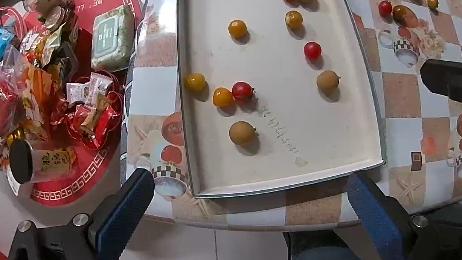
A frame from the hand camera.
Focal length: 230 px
### Is it untrue that the red tomato seen at column 313, row 51 is not right of the round brown fruit seen at column 241, row 132?
yes

### In the camera image, is it false that the round brown fruit seen at column 241, row 132 isn't on the red tomato seen at column 313, row 51's right?
no

### If a scanner read this picture from top to bottom, which of the round brown fruit seen at column 241, row 132 or the red tomato seen at column 313, row 51 would get scanned first?
the red tomato

